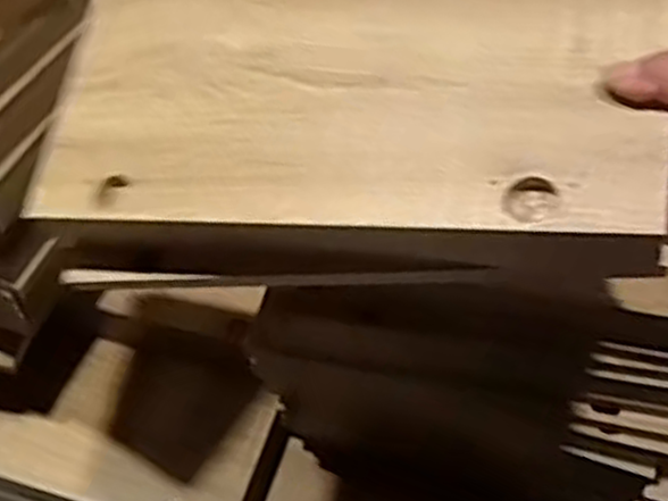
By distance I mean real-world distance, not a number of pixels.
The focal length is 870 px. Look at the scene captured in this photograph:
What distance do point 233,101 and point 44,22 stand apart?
0.730 feet

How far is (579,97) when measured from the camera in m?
0.459

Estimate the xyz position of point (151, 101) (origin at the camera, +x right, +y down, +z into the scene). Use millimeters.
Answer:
(-114, -92, 545)

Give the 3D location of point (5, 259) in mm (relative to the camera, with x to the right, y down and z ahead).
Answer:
(-281, 8, 725)

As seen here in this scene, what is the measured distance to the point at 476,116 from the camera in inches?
18.61

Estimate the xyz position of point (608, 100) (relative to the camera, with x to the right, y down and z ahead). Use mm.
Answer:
(134, -72, 452)

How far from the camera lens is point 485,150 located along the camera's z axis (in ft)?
1.519

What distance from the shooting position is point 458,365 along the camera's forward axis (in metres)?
0.720

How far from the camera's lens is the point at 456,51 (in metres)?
0.495

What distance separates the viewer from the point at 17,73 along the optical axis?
644 mm

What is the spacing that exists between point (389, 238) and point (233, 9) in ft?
0.624

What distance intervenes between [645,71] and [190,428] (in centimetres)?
63.5

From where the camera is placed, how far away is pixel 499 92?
1.559 ft

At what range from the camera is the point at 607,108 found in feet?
1.479

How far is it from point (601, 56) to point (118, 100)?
0.936 ft

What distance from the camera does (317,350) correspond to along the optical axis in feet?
2.409

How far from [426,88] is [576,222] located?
0.115 meters

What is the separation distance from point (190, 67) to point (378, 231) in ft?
0.570
